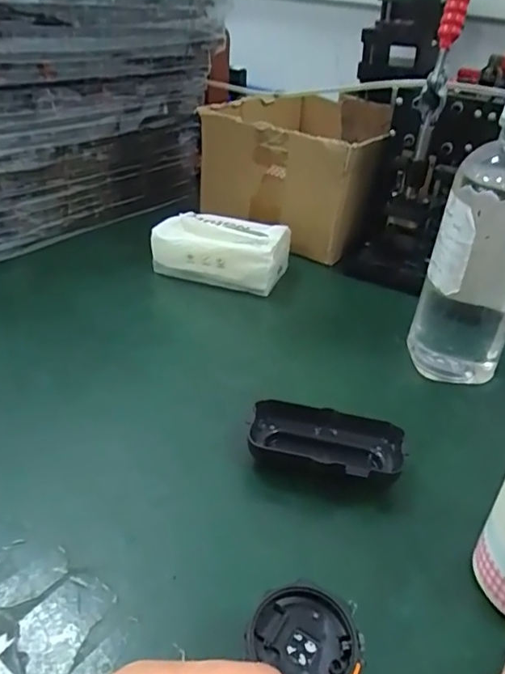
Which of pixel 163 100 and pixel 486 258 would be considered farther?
pixel 163 100

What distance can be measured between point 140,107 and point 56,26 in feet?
0.493

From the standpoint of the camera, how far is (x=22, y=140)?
0.590 metres

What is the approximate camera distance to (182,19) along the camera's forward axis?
2.275ft

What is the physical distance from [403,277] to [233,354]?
0.834 feet

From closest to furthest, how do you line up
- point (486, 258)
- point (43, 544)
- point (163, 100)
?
1. point (43, 544)
2. point (486, 258)
3. point (163, 100)

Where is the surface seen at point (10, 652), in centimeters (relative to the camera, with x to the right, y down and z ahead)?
(-12.0, 15.6, 27.2)

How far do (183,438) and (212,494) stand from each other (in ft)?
0.185

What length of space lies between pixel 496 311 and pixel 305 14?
85.6 cm

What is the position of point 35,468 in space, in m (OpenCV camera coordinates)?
(-0.149, 0.090, 0.372)

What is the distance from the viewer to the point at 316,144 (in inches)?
24.36

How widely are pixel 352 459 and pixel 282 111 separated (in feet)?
1.961

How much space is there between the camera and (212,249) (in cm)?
58.2

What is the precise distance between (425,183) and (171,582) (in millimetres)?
492

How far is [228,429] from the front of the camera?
422 millimetres

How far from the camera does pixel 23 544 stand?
0.322 meters

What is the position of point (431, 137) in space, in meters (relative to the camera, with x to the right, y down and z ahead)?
(0.196, -0.218, 0.587)

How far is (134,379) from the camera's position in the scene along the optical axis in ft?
1.515

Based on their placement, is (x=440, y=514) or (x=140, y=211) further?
(x=140, y=211)

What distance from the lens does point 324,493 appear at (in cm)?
36.7

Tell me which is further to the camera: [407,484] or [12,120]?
[12,120]

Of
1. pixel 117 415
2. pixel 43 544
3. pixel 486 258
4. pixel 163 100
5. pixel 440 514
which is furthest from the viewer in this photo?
pixel 163 100

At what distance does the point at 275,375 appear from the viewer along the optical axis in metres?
0.481
